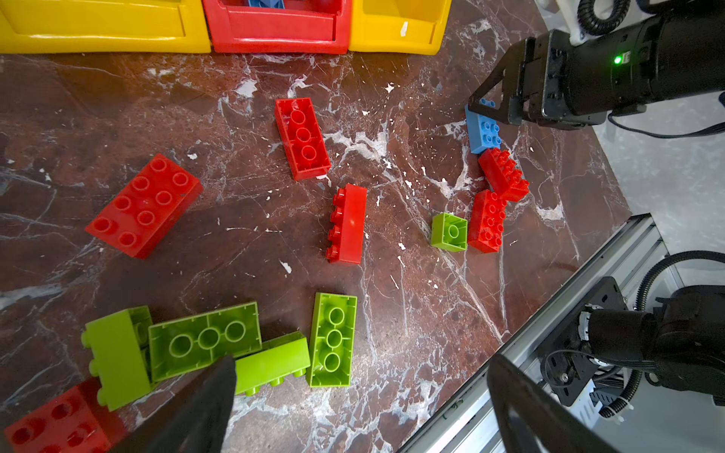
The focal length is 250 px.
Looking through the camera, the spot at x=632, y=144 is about 47.4 centimeters away.
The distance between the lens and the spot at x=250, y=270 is 20.9 centimeters.
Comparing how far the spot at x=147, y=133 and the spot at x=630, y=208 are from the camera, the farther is the spot at x=630, y=208.
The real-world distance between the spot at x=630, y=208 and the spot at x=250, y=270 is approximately 68.1 centimeters.
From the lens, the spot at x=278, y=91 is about 24.7 centimeters away.
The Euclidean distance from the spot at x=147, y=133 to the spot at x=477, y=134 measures 34.2 centimeters.
